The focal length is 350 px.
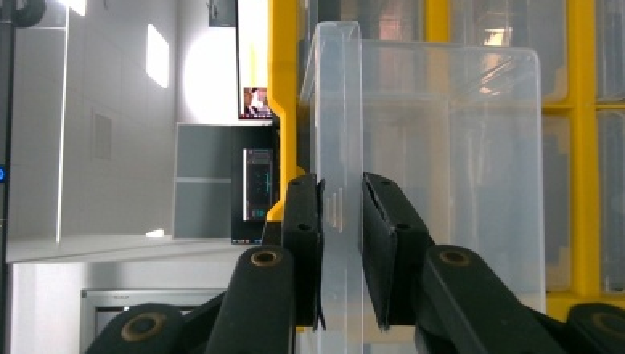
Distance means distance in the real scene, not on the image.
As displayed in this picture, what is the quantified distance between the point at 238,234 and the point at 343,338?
1.562m

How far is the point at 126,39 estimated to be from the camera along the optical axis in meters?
2.914

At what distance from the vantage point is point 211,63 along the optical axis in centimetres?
351.1

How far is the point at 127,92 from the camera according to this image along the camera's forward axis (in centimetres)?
288.9

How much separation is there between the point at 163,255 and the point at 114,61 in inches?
79.62

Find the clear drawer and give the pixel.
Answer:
[444, 152]

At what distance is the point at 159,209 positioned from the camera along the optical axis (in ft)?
10.575

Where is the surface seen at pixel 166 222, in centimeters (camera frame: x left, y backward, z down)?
(140.8, -330.2, 44.1)

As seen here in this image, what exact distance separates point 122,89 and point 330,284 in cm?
325.2

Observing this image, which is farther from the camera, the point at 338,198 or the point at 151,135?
the point at 151,135

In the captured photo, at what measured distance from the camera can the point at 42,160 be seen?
2101 millimetres

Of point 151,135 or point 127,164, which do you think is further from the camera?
point 151,135

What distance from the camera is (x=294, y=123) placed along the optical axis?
0.206 m

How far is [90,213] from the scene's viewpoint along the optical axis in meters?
2.447

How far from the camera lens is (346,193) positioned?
0.303 ft

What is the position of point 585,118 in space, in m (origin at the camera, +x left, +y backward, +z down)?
(-0.171, -0.223, -0.037)

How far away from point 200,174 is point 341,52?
191.2 cm

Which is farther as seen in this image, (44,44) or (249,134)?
(44,44)
